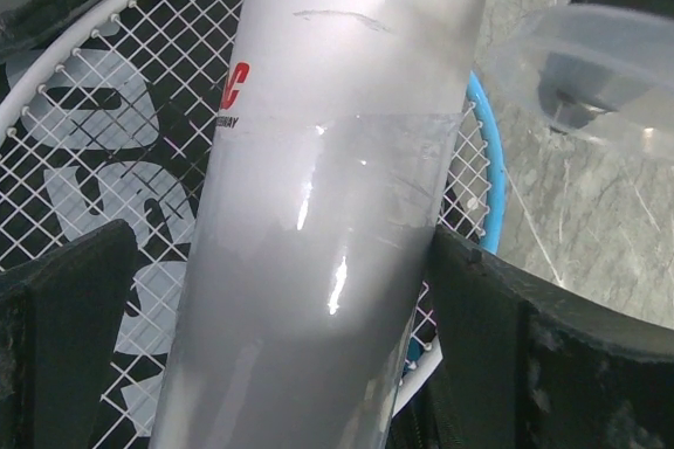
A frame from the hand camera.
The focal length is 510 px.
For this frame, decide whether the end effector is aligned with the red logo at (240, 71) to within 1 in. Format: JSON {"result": false}
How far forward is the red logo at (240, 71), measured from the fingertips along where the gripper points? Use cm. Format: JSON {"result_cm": 1.4}
